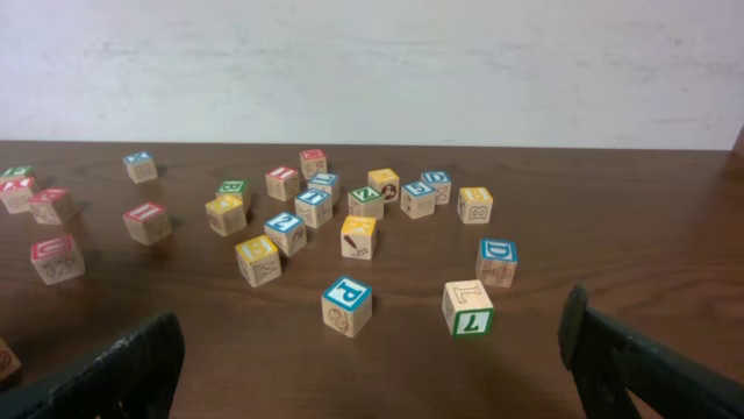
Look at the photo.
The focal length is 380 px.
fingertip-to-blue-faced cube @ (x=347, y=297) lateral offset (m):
left: 0.017
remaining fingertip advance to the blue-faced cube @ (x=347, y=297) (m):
0.166
